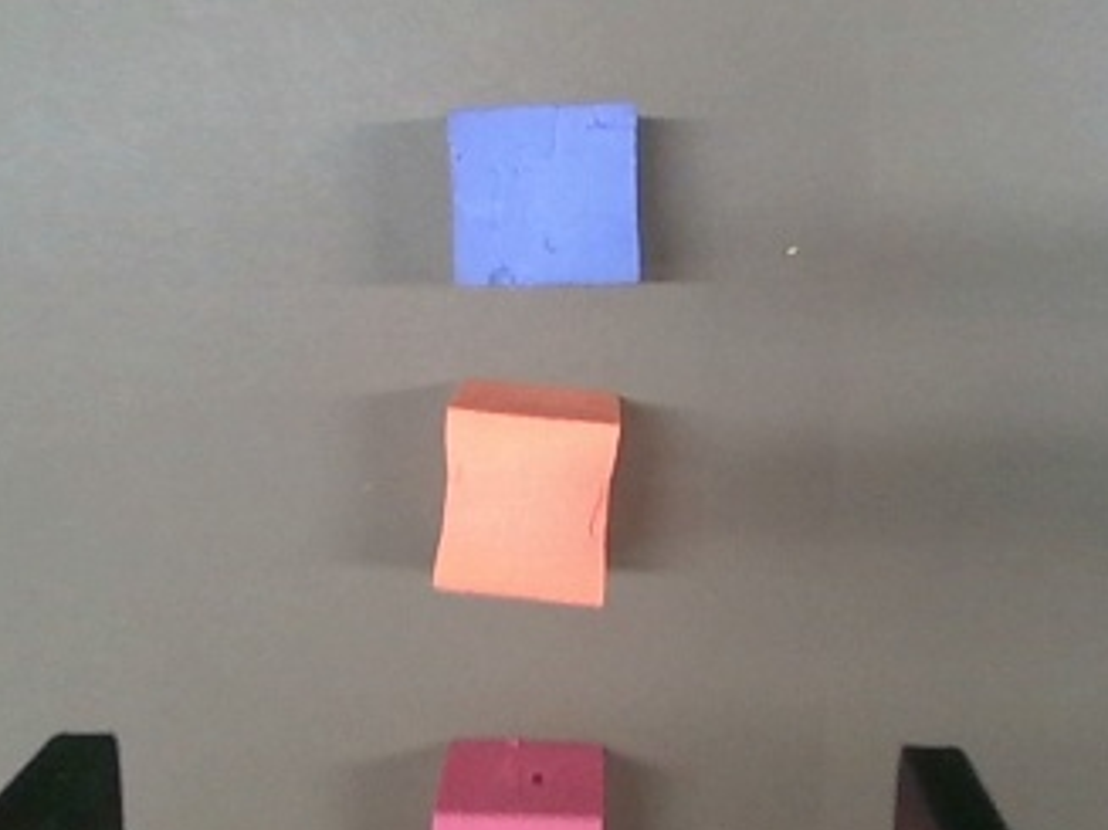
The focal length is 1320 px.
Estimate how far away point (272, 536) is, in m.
0.503
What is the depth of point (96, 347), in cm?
49.3
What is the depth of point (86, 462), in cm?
49.8
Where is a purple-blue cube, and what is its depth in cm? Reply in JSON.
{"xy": [540, 194], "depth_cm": 43.0}
